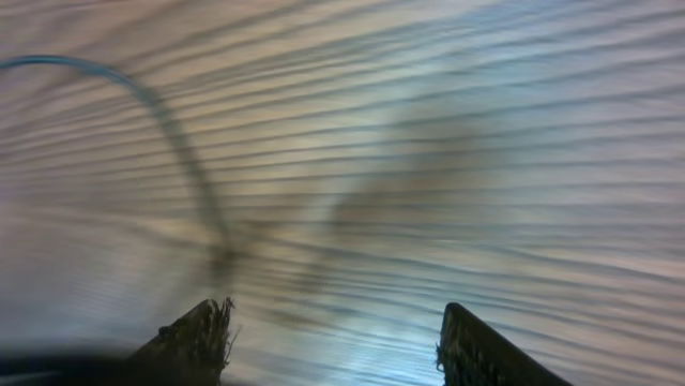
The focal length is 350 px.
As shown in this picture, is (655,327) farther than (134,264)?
No

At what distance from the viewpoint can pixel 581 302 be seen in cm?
14.6

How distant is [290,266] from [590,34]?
0.166 m

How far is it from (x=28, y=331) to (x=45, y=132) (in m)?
0.150

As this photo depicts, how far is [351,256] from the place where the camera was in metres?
0.173

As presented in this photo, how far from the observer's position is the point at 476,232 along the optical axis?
0.154m

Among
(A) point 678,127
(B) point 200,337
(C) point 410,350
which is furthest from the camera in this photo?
(C) point 410,350

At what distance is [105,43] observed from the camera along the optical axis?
199 mm

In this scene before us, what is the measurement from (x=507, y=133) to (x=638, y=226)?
0.062 metres

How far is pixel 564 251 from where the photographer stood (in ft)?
0.476

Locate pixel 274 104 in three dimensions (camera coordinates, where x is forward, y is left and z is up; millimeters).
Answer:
(174, 32, 43)

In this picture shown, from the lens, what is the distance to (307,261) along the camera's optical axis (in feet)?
0.591

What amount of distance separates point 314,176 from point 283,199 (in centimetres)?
2.1

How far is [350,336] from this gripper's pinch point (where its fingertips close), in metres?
0.093

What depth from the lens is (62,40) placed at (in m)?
0.208

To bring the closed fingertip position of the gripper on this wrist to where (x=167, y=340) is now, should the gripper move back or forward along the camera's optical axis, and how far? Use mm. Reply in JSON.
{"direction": "back", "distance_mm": 27}

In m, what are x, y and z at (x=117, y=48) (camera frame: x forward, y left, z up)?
(0.197, 0.127, 0.081)

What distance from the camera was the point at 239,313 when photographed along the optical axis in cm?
19.7

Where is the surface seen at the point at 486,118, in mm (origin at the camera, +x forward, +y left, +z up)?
(147, -62, 31)

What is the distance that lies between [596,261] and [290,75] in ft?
0.518

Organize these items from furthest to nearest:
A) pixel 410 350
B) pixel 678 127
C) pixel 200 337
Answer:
1. pixel 410 350
2. pixel 678 127
3. pixel 200 337

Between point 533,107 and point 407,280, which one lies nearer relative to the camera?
point 533,107

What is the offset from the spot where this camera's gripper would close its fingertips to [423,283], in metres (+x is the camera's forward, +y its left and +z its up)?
(0.069, -0.040, -0.009)

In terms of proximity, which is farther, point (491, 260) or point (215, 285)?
point (215, 285)

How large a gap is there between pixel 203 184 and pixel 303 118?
0.069m

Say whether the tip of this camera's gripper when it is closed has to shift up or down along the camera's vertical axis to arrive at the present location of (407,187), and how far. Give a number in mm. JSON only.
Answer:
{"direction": "up", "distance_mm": 37}

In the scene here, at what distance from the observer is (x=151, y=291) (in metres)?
0.214
